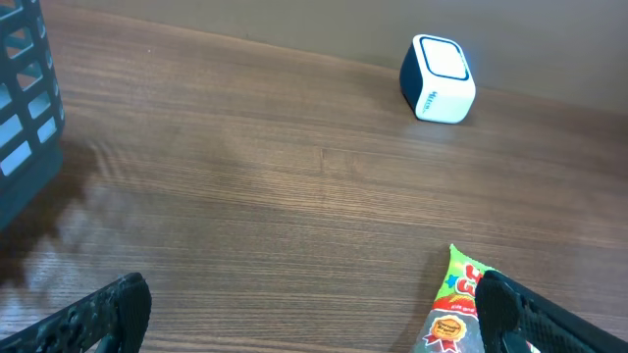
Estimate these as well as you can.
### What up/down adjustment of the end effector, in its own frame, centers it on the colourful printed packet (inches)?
down by 4.9

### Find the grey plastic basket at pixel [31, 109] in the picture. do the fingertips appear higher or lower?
lower

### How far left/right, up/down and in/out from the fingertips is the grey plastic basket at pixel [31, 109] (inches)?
left by 7.6 / up by 0.7 / forward by 5.6

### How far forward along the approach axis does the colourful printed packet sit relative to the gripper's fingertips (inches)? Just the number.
3.2

